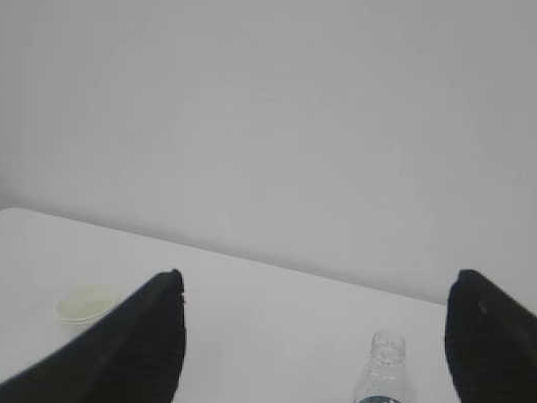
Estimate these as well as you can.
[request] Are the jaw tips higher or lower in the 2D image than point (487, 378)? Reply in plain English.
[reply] The jaw tips are higher in the 2D image.
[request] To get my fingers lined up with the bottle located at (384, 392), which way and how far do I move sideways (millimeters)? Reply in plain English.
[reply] The left/right displacement of the bottle located at (384, 392) relative to the tool tip is 66 mm right.
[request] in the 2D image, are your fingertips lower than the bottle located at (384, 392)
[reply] No.
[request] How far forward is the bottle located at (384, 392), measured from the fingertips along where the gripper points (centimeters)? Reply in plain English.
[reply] Only counting the approach direction, the bottle located at (384, 392) is forward of the fingertip plane by 22.7 cm.
